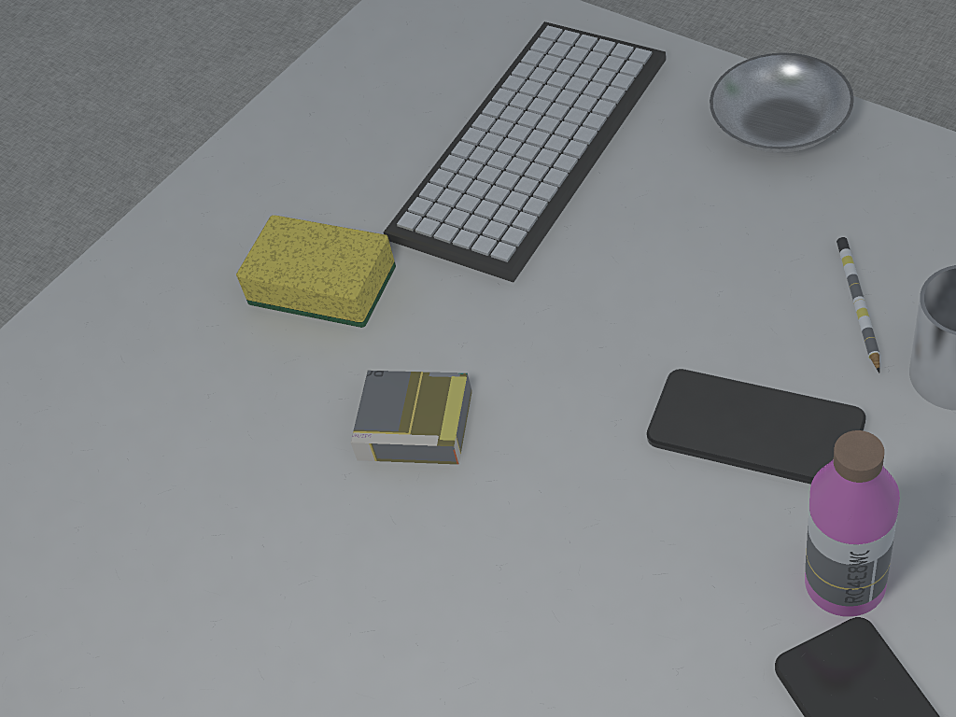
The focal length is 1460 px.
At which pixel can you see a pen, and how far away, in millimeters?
[859, 302], 1158 millimeters

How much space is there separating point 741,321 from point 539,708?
36.6cm

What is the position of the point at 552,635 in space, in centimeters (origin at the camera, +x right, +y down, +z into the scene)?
(5.2, 19.5, 102.5)

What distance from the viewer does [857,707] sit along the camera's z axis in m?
0.95

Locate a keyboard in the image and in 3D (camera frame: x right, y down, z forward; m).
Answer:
[526, 150], at (0.043, -0.186, 1.307)

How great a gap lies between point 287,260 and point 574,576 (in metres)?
0.38

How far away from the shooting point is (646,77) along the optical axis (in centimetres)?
135.0

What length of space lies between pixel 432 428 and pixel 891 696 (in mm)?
385

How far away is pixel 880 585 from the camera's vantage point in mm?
983

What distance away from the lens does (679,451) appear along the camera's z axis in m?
1.10

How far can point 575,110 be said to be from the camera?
133.0cm

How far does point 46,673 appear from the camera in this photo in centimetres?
106.5

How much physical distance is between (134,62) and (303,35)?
1.001 feet

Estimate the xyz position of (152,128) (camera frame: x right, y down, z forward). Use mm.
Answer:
(-549, -388, 2459)

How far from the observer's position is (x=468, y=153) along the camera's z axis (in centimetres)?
131.5

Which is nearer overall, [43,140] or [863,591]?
[863,591]

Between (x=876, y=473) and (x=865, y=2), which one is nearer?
(x=876, y=473)

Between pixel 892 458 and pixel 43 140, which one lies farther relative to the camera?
pixel 43 140

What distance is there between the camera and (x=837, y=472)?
0.90 m
